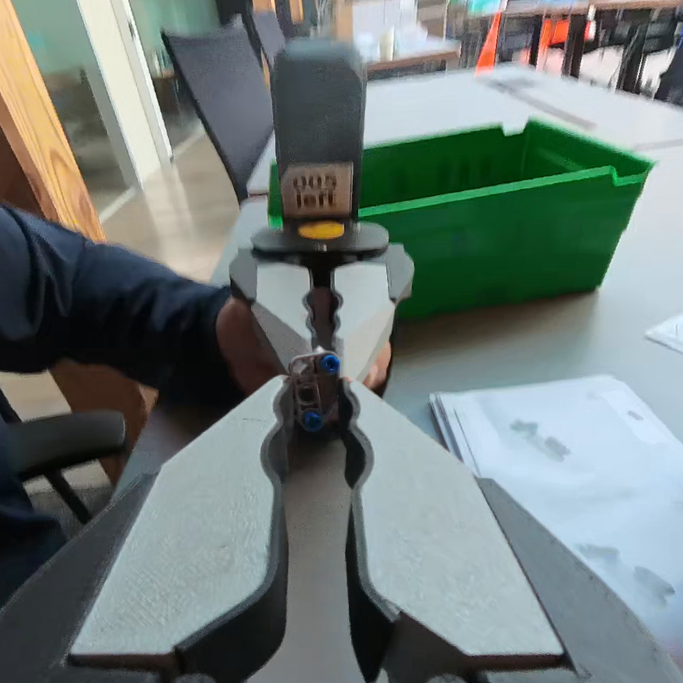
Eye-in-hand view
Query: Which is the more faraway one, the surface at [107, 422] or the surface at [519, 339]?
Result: the surface at [107, 422]
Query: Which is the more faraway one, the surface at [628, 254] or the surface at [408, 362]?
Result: the surface at [628, 254]
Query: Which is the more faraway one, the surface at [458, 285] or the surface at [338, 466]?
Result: the surface at [458, 285]
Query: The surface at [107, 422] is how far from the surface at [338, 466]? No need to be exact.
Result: ~32 cm
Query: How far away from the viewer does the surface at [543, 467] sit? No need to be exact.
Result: ~27 cm
